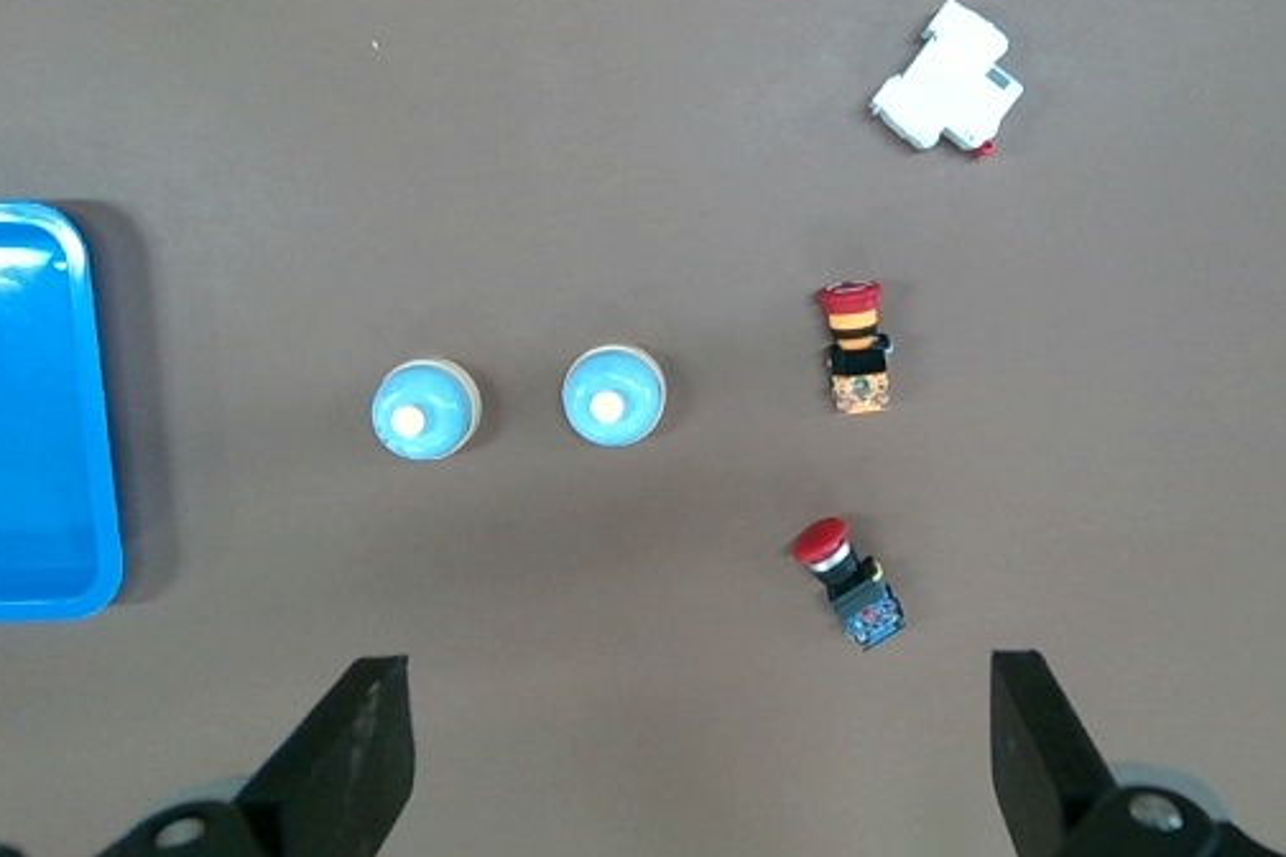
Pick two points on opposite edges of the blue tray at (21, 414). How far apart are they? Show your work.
Real span ≈ 26.9 cm
Edge pixels: (34, 202), (34, 621)
Apparent span = 621 − 202 = 419 px
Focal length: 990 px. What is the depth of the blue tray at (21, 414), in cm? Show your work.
Depth = focal length × real span / apparent span = 990 × 26.9 / 419 = 63.6 cm
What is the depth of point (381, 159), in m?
0.611
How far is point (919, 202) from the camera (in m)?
0.608
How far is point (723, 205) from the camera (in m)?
0.610
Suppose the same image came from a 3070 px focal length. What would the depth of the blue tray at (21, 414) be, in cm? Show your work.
Depth = focal length × real span / apparent span = 3070 × 26.9 / 419 = 197.1 cm
